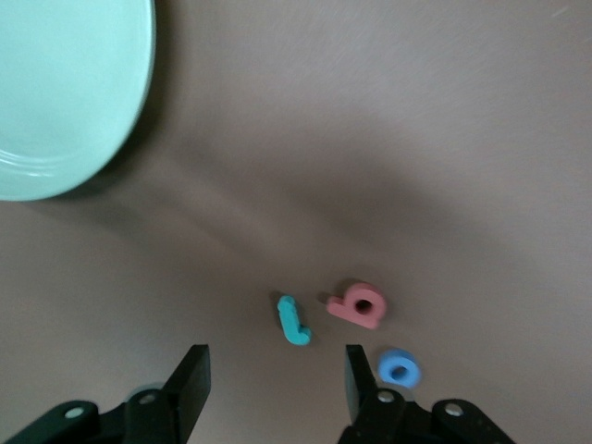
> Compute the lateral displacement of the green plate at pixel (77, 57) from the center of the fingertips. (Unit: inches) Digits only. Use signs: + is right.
-4.3
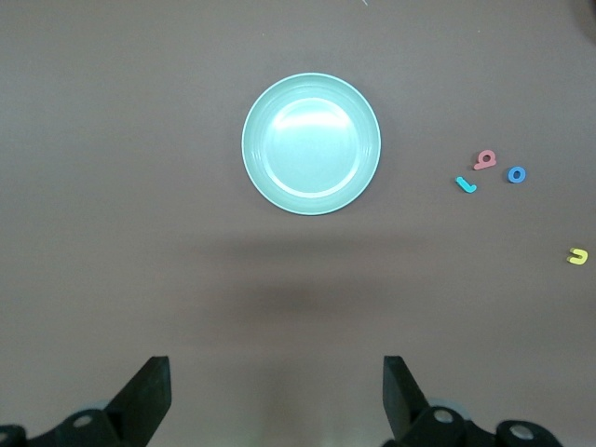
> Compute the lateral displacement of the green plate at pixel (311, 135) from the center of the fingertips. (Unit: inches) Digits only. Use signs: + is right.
1.0
